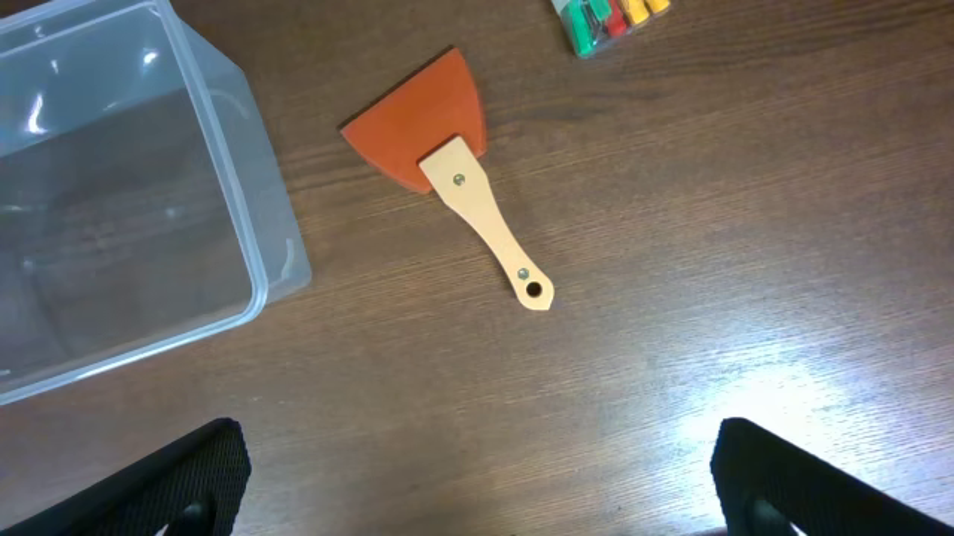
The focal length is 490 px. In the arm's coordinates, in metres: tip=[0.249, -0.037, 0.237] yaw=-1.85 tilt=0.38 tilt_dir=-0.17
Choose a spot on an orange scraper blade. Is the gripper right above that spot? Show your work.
Orange scraper blade: pixel (428, 112)
Spot straight below the gripper: (488, 298)
Error right in the picture ≈ -0.042 m
Error up in the picture ≈ 0.127 m
Picture right, in the arm's axes = (cos(yaw), sin(yaw)) = (cos(-1.85), sin(-1.85)) = (-0.276, -0.961)
Picture up, in the arm's axes = (-sin(yaw), cos(yaw)) = (0.961, -0.276)
Move = error right × picture right + error up × picture up = -0.042 × (-0.276, -0.961) + 0.127 × (0.961, -0.276) = (0.134, 0.005) m
New position = tip + move = (0.249, -0.037) + (0.134, 0.005) = (0.383, -0.032) m
Length of the move = √(0.134² + 0.005²) = 0.134 m
Lined up (within 0.02 m)? 0.134 ≥ 0.02, so no
